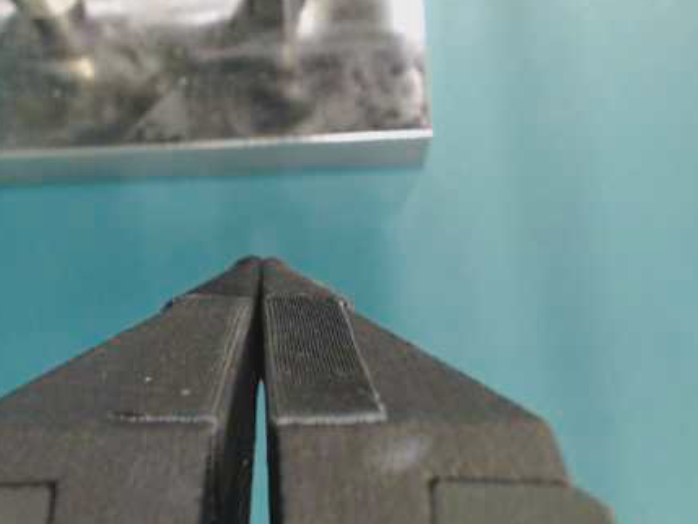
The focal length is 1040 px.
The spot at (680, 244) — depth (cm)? around 32 centimetres
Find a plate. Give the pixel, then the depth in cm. (187, 106), 31 centimetres
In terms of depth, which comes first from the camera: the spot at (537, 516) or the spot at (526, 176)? the spot at (537, 516)
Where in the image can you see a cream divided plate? no cream divided plate visible
